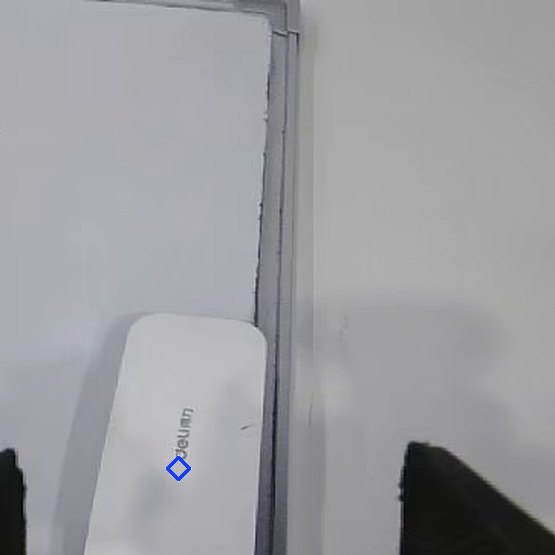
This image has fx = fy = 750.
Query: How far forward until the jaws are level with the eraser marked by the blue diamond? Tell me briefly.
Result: 13.9 cm from the fingertips.
